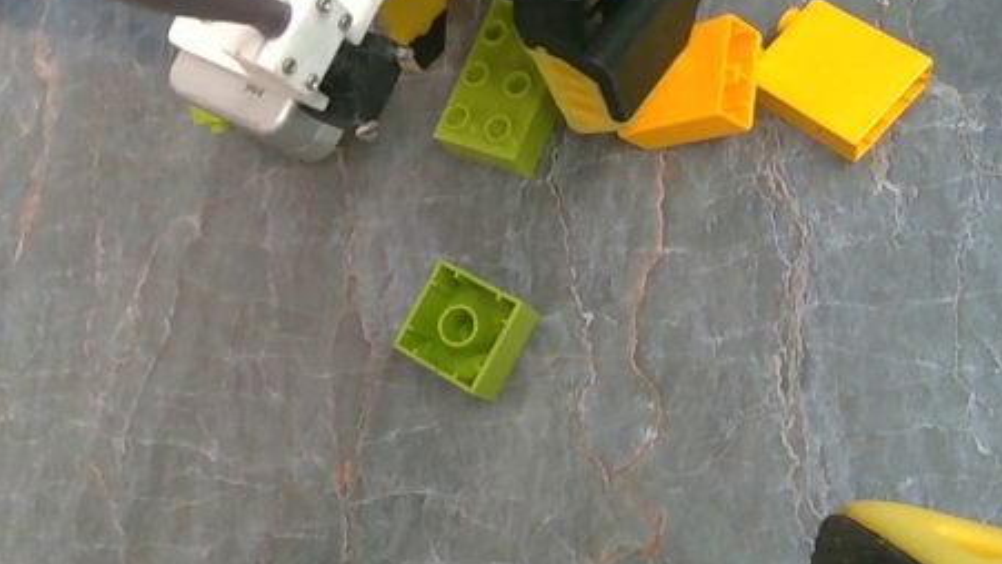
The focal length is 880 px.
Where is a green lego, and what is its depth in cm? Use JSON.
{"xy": [469, 327], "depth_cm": 27.4}
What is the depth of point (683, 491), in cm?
24.8
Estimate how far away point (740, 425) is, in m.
0.247
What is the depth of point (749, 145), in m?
0.269
